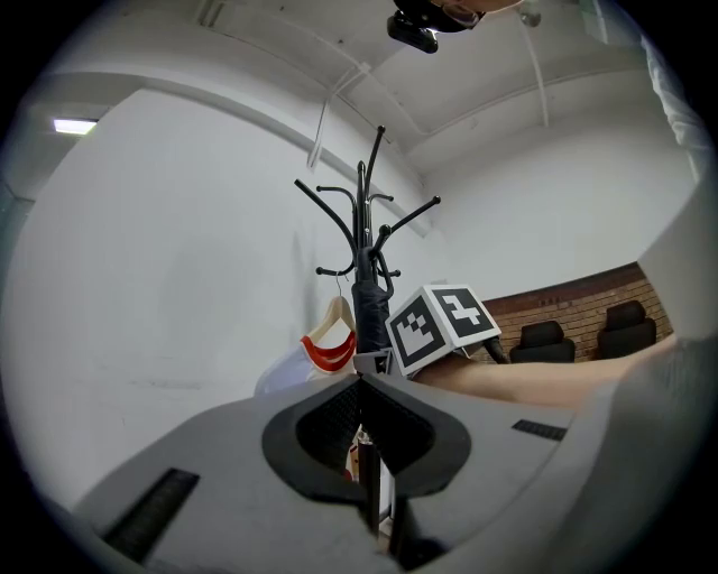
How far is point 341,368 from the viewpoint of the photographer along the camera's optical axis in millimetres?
342

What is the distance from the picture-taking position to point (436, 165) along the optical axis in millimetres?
1944

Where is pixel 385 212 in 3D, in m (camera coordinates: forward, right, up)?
(1.281, 0.199, 0.589)

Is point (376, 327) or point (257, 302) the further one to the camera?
point (257, 302)

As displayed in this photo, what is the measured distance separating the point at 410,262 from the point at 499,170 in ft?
5.34

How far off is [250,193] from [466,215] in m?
1.95

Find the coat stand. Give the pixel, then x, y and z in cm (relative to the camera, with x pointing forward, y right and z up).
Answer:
(361, 214), at (43.0, 0.4, 19.0)

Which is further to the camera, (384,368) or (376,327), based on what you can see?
(376,327)

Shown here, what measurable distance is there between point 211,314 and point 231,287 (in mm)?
99

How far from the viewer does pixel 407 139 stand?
1699 millimetres

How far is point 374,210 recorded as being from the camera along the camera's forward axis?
3.825 ft

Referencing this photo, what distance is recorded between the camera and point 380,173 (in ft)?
4.20

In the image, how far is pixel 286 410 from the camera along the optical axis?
58 millimetres

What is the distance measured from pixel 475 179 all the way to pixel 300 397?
241.9 centimetres

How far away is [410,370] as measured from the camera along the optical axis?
145 mm

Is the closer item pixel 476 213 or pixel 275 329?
pixel 275 329

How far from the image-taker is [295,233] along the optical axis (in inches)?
25.28

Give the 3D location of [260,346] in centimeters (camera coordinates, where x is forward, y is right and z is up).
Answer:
(45.2, -30.1, -18.5)
